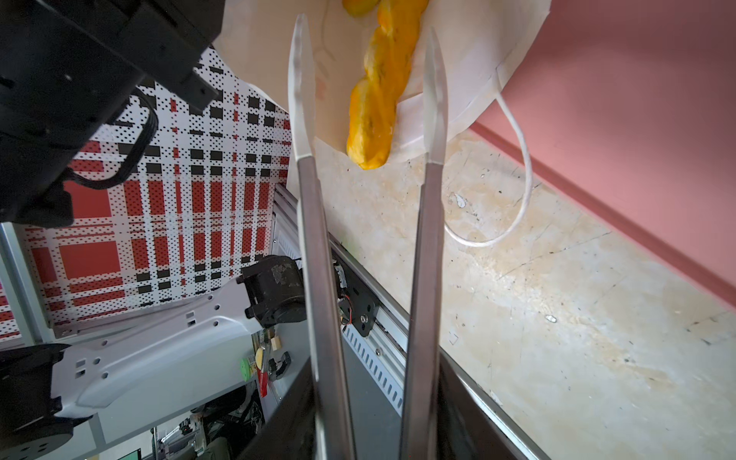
[request] Is the distance from the camera to the spot at pixel <247, 436> smaller than the distance from the camera to the spot at pixel <114, 285>?
[reply] Yes
[request] Looking at this photo, what's the depth of the spot at pixel <436, 390>, in inches? Roughly is fine.
[reply] Approx. 3 inches
[request] Who is nearer to the camera, the spot at pixel <392, 396> or the spot at pixel <255, 240>?
[reply] The spot at pixel <392, 396>
[request] Guess how far the spot at pixel <561, 164> is from the lens. Report lengths in inches. Roughly is fine.
[reply] Approx. 8 inches
[request] Next, the distance between the spot at pixel <119, 81> and the spot at pixel <247, 436>. Report lengths in inches. Roughly is fine.
[reply] Approx. 6 inches
